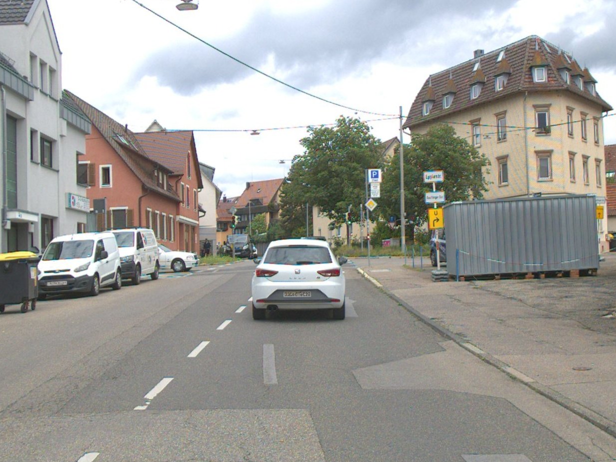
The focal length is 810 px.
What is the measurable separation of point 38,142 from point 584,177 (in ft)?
150

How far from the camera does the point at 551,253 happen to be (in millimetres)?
23296

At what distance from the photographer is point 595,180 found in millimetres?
65666

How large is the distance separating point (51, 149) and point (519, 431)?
29.6 m

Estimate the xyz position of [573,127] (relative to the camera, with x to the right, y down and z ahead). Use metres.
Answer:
(20.42, -7.56, 62.44)

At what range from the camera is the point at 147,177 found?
51.2 meters

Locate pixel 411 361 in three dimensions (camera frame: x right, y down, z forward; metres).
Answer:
(1.27, 1.54, 10.01)

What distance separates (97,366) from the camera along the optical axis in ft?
32.9

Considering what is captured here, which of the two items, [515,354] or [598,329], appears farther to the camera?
[598,329]

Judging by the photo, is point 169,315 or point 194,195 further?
point 194,195

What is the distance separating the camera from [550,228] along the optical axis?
76.6ft

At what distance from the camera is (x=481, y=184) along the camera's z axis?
5697 centimetres

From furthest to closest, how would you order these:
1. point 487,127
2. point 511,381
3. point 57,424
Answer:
point 487,127 → point 511,381 → point 57,424

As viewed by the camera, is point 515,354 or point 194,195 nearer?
point 515,354

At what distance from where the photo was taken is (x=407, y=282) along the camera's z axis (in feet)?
79.9

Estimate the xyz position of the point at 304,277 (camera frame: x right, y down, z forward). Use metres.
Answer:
(-0.06, 0.78, 14.04)

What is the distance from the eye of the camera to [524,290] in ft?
65.5

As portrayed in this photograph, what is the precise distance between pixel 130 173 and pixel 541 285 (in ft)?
106

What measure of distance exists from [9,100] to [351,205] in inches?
1447

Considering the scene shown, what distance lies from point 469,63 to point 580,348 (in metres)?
61.6

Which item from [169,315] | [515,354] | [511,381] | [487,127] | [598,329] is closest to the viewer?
[511,381]

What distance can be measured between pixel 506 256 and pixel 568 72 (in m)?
43.1

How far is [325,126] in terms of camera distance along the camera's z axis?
6518 cm
